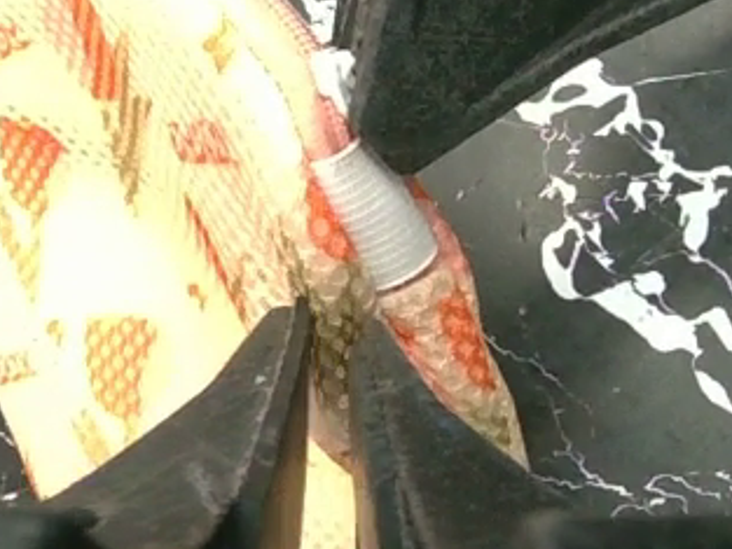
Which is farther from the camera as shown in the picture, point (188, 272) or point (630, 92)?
point (630, 92)

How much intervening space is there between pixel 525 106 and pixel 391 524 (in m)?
0.225

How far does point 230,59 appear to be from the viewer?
0.432 feet

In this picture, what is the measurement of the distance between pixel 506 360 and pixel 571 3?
18.2cm

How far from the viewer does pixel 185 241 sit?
0.552ft

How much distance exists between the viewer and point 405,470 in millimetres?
89

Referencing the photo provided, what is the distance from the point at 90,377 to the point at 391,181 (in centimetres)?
8.5

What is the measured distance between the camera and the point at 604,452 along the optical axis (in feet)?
0.924

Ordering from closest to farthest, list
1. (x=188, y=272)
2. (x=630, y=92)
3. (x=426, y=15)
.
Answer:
(x=426, y=15) → (x=188, y=272) → (x=630, y=92)

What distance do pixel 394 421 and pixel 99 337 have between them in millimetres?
99

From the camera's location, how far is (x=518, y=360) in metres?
0.291

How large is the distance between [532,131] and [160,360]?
0.500 feet

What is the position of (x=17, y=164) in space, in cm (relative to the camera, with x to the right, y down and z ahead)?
(-6.8, -2.1, 19.3)

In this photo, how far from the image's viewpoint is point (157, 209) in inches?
6.72

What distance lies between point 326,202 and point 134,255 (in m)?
0.061

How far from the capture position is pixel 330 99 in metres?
0.132

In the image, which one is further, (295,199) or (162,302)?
(162,302)

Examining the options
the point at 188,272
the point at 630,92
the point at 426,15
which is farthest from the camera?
the point at 630,92

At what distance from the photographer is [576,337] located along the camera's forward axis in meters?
0.286

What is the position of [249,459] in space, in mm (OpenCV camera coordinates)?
(-11, 17, 92)

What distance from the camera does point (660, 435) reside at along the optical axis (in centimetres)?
27.8

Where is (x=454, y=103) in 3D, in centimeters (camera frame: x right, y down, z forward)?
(1.1, -2.1, 12.6)

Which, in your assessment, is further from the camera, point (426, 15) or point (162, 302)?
point (162, 302)
